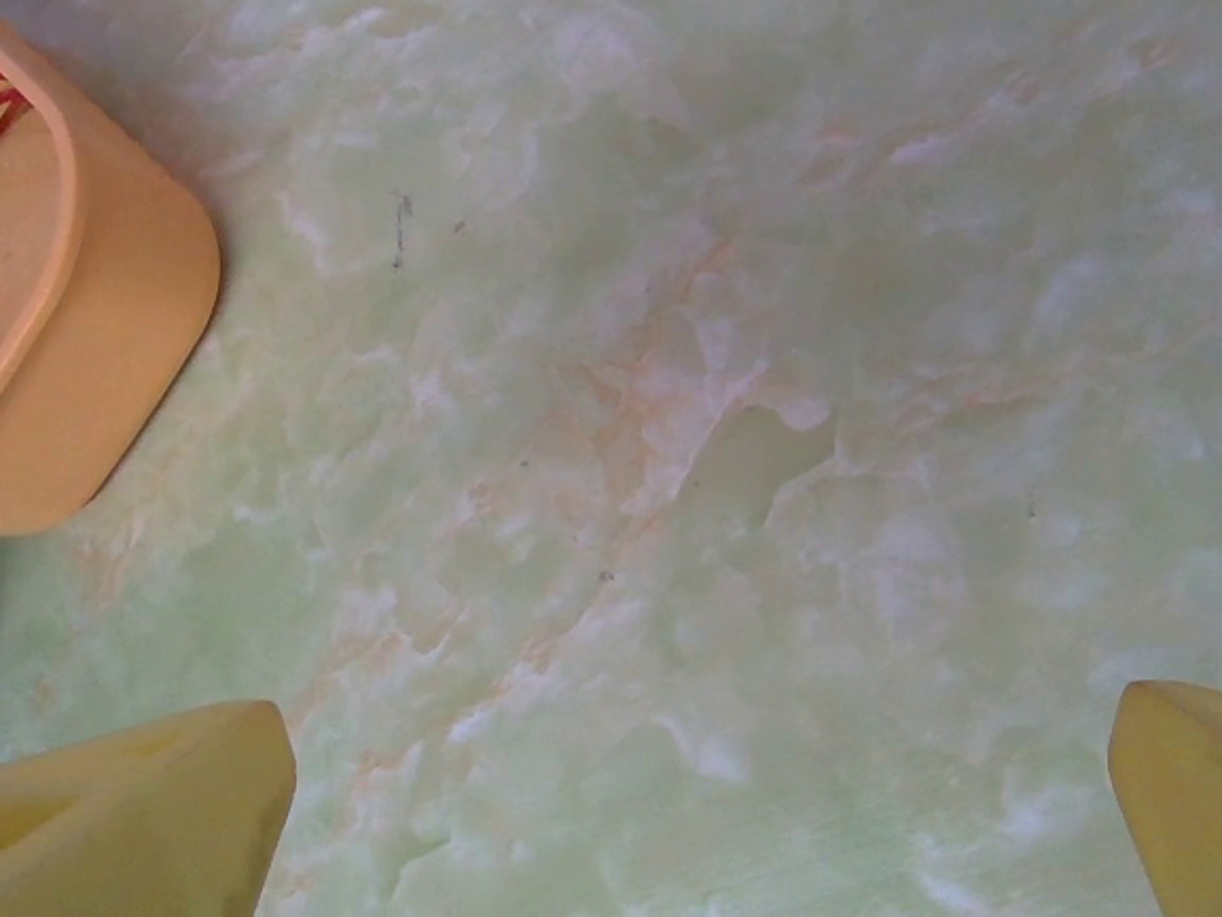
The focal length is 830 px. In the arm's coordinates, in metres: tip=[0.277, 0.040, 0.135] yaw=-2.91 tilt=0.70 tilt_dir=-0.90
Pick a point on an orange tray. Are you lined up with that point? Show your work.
Orange tray: at (96, 325)
Going straight down, the gripper lands at: (863, 640)
Gap right in the image ~ -0.216 m
Gap up in the image ~ 0.094 m
Image right, in the arm's axes = (cos(yaw), sin(yaw)) = (cos(-2.91), sin(-2.91)) = (-0.973, -0.230)
Image up, in the arm's axes = (-sin(yaw), cos(yaw)) = (0.230, -0.973)
Move = gap right * image right + gap up * image up = -0.216 * (-0.973, -0.230) + 0.094 * (0.230, -0.973) = (0.232, -0.042) m
Target = tip + move = (0.277, 0.040) + (0.232, -0.042) = (0.509, -0.002) m
Length of the move = sqrt(0.232**2 + (-0.042)**2) = 0.236 m
Lined up (within 0.02 m)? 0.236 >= 0.02, so no
